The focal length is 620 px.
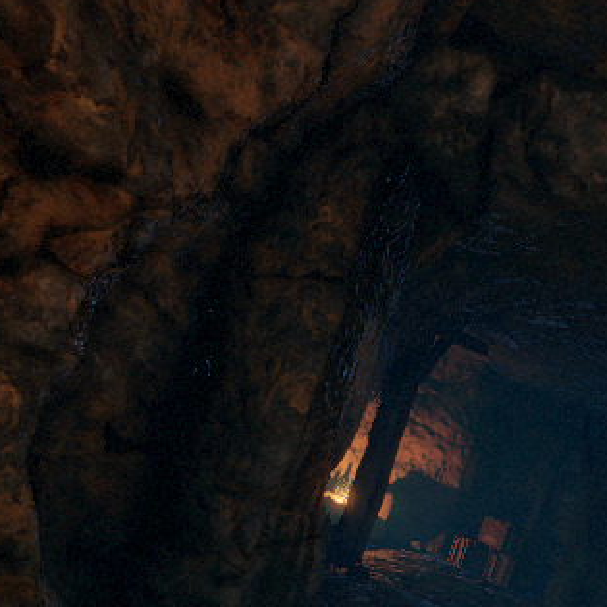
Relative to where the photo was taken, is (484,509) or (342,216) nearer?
(342,216)

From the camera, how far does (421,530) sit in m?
13.4

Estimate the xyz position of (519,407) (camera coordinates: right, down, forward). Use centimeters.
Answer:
(524, 251, 1416)

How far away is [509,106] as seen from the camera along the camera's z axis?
17.6ft

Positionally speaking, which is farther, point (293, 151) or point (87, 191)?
point (293, 151)

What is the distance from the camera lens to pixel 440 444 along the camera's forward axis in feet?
45.9

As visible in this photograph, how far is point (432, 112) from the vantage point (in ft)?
18.3

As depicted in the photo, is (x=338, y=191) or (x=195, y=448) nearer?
(x=195, y=448)

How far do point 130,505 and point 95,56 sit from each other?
3243 mm

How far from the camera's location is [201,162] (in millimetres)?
4318

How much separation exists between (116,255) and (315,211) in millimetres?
2109

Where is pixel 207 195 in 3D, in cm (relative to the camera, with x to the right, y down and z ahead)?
(-61, -69, 461)

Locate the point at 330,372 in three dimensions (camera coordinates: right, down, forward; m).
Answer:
(0.25, 0.63, 5.39)

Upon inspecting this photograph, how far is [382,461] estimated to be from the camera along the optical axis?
9370mm

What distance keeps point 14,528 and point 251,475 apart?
2159 mm

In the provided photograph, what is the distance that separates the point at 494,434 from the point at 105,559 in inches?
434

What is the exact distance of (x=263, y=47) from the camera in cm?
431

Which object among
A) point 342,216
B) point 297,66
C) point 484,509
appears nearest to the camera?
point 297,66

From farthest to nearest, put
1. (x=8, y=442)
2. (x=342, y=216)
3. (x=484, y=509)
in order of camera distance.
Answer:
1. (x=484, y=509)
2. (x=342, y=216)
3. (x=8, y=442)

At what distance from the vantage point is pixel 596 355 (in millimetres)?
9773

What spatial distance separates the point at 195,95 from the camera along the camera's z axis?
4334 mm

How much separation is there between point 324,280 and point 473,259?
3.18 metres

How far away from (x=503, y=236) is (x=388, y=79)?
234 cm
